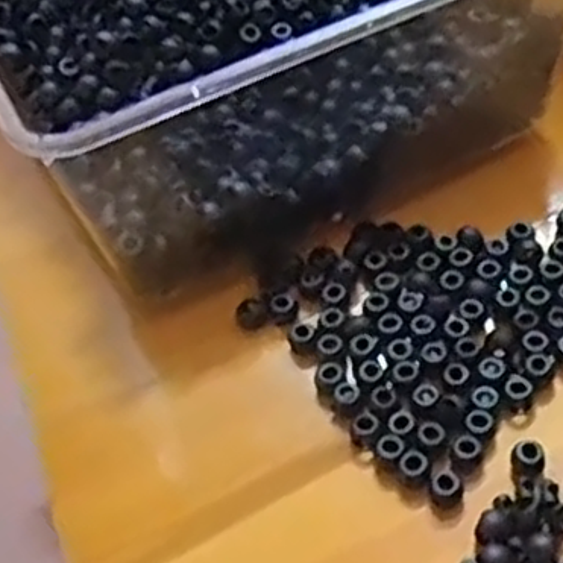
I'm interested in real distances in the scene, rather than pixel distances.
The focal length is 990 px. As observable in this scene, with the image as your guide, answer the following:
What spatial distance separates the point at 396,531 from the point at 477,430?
5.7 cm

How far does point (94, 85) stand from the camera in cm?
55.9

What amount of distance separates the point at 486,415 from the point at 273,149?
18.8 centimetres

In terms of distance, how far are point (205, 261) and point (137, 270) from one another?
3.4 cm

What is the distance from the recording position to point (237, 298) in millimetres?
522

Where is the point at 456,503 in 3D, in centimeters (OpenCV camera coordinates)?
(7.6, 9.7, 42.5)

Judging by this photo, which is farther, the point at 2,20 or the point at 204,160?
the point at 2,20

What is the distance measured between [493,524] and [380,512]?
0.053 metres

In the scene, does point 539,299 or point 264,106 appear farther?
point 264,106

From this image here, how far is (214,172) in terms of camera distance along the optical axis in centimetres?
51.0

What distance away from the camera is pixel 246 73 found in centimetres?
41.5

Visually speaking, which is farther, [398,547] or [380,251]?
[380,251]

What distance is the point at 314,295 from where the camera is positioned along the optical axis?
0.501 meters

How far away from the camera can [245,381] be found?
0.490 m

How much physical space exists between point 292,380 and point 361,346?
0.038 m

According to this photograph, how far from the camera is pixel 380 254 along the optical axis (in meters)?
0.514

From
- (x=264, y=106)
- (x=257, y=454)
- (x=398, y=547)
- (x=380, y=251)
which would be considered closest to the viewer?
(x=398, y=547)

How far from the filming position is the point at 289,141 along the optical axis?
53.7 centimetres

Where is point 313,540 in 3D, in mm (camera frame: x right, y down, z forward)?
(14, 113, 431)

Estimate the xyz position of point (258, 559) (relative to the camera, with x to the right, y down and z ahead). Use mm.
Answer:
(-9, 120, 431)

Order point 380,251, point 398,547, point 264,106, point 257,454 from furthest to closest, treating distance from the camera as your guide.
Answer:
point 264,106 > point 380,251 > point 257,454 > point 398,547

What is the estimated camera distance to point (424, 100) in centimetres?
50.9
